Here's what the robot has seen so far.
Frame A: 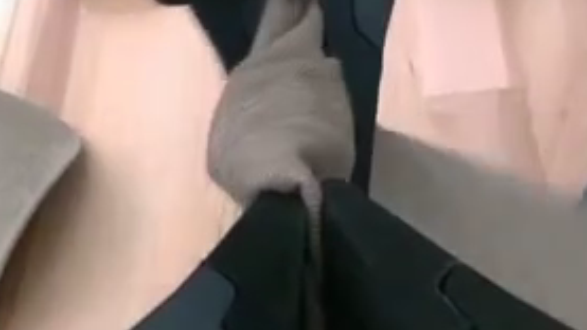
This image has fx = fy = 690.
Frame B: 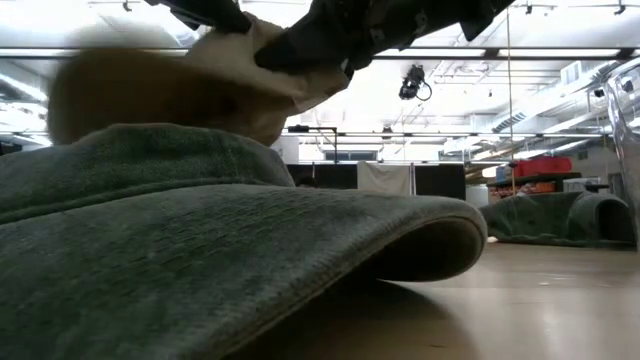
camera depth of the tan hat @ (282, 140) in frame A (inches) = 4.6
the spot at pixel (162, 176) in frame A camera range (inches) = 14.1
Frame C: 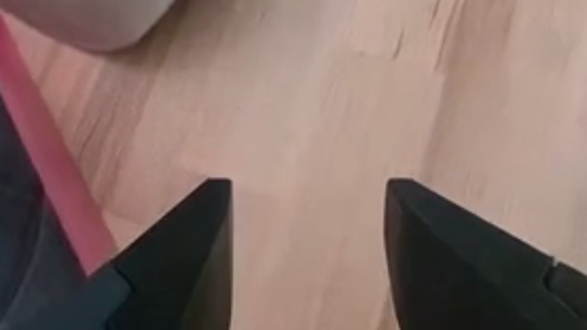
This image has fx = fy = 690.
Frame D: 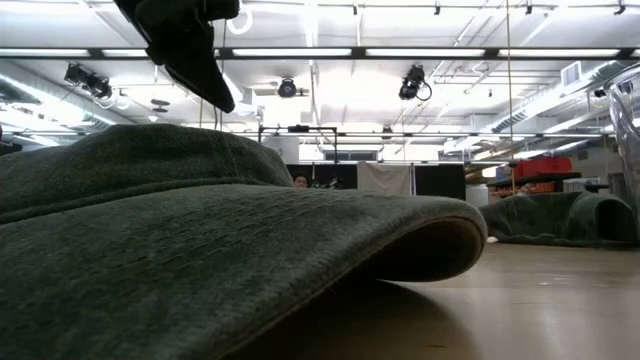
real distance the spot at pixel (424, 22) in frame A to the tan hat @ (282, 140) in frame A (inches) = 10.8
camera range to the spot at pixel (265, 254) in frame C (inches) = 10.5
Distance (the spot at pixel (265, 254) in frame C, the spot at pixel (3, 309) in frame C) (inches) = 3.7
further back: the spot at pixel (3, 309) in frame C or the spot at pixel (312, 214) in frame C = spot at pixel (312, 214) in frame C
